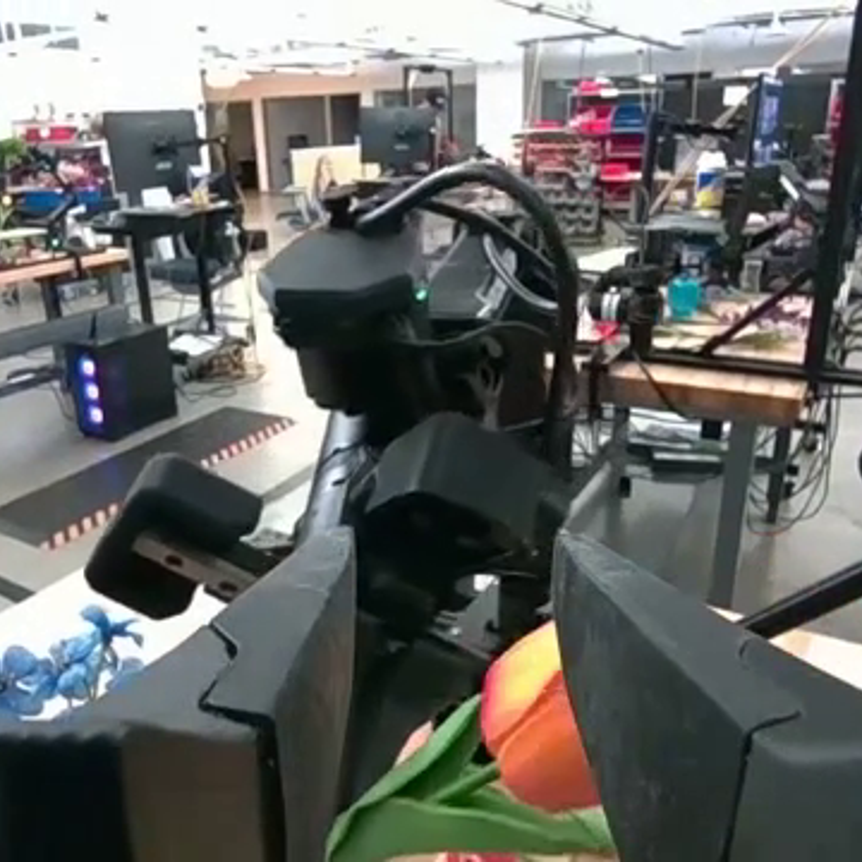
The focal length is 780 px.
What is the depth gap between the gripper fingertips and the orange bloom, along the approach direction only?
About 2.7 centimetres
Along the approach axis only, how far from the fingertips to the green stem?
About 14.1 centimetres
Is the orange bloom on the left or right of the gripper as seen in the photo?
Right
